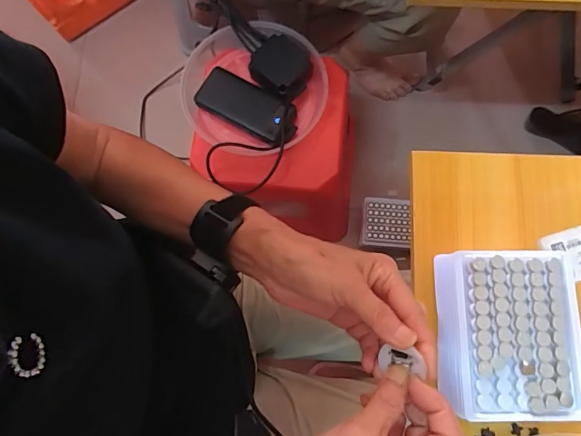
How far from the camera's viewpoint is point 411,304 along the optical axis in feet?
0.901

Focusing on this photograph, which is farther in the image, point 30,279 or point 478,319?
point 478,319

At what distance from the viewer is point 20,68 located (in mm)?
275

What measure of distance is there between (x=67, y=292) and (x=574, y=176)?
45.0cm

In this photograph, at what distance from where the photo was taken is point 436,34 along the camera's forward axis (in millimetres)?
667

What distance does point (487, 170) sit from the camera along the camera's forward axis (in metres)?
0.405

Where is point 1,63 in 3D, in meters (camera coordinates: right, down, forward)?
(-0.173, -0.093, 0.264)

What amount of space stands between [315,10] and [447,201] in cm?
74.8

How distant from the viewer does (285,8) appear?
97.6 cm

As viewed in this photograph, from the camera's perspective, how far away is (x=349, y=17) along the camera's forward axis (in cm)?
97.6

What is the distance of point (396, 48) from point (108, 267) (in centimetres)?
64.4

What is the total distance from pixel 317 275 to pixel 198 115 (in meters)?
0.516

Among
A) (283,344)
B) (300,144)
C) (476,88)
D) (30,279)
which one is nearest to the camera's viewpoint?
(30,279)

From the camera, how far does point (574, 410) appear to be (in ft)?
0.997

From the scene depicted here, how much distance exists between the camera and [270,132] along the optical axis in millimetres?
649

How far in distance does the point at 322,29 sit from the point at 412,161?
72.5 centimetres

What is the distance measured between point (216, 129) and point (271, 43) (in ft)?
0.546

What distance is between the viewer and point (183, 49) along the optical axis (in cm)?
93.0

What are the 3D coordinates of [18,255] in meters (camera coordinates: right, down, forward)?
(-0.133, 0.018, 0.215)

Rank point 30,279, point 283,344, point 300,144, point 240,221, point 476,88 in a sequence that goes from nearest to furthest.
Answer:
point 30,279 → point 240,221 → point 283,344 → point 300,144 → point 476,88

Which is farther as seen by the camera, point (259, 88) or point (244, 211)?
point (259, 88)

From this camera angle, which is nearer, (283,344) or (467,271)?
(467,271)

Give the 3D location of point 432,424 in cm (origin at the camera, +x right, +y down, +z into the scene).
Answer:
(8.7, 12.6, 24.8)
